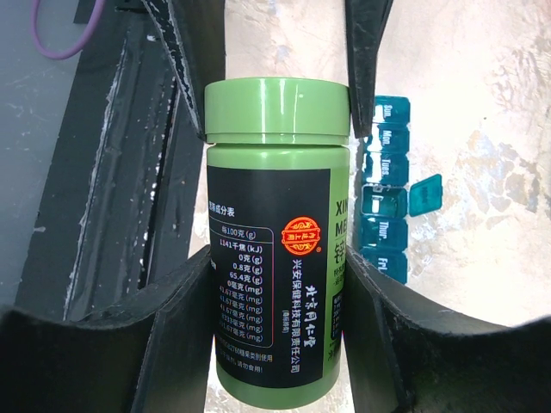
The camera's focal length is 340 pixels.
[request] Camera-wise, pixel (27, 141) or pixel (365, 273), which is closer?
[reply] pixel (365, 273)
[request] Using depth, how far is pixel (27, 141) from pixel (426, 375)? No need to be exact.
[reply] 414mm
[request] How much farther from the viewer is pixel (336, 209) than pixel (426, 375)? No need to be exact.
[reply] 46mm
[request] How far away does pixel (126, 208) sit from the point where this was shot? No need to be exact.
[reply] 321mm
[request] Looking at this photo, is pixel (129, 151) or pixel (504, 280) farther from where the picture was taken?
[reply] pixel (129, 151)
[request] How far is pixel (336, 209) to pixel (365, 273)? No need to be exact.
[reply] 23mm
